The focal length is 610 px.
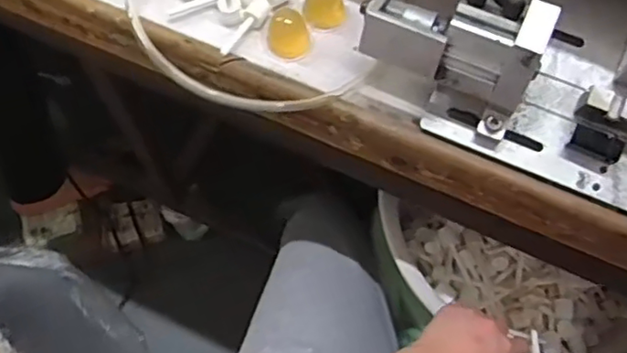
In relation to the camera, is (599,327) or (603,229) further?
(599,327)

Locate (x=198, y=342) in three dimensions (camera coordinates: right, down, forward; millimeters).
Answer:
(-199, 288, 1112)

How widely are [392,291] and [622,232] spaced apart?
1.085ft

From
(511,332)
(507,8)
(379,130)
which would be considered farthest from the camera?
(511,332)

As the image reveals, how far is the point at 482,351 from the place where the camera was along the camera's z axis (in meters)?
0.54

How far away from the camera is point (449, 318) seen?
0.55 meters

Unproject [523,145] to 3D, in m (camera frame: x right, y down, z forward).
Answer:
(0.163, -0.025, 0.468)

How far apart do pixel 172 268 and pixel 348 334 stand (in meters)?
0.67

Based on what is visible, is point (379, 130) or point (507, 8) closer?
point (507, 8)

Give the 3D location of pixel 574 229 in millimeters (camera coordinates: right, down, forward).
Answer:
(207, 40, 480)

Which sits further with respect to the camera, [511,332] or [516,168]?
[511,332]

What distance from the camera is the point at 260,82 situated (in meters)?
0.52

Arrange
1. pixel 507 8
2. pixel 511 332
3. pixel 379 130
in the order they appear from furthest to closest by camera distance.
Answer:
pixel 511 332 → pixel 379 130 → pixel 507 8

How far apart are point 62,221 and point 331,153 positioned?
2.514 ft

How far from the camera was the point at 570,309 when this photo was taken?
64.2 centimetres

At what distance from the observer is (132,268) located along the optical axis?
1.18 metres

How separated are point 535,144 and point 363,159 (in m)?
0.14

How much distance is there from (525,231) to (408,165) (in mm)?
115

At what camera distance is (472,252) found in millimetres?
669

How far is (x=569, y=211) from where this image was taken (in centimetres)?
46.4

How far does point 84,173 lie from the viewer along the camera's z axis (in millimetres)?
1093

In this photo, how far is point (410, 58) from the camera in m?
0.44

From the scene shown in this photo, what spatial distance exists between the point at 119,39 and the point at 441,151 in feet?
1.00
